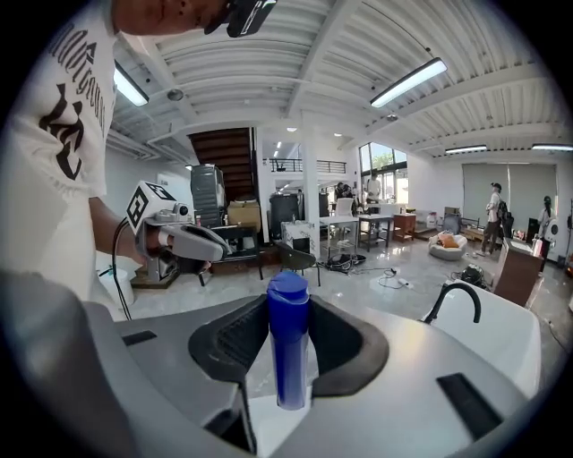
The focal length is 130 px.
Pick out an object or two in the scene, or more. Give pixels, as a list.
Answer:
- bottle (288, 344)

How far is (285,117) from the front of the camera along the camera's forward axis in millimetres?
2048

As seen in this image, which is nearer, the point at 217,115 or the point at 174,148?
the point at 217,115

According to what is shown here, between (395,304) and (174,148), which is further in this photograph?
(174,148)

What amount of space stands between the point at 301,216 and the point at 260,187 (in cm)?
107.4

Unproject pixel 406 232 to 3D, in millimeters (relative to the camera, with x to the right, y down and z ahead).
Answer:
(3341, 92, 3173)

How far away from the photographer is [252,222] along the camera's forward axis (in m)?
2.310

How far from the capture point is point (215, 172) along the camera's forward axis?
2215 mm

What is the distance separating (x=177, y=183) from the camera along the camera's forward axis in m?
3.513

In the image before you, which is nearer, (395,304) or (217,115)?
(395,304)

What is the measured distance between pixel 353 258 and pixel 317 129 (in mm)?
2642

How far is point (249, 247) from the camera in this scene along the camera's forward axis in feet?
8.506

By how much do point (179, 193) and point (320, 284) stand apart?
481.3cm

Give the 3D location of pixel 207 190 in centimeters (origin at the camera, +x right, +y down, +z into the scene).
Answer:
(-151.1, -71.8, 222.7)

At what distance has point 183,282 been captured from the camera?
6.162 ft

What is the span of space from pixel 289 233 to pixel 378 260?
6.010 feet

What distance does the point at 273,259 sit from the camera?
98.75 inches

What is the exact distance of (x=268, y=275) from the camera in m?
2.158
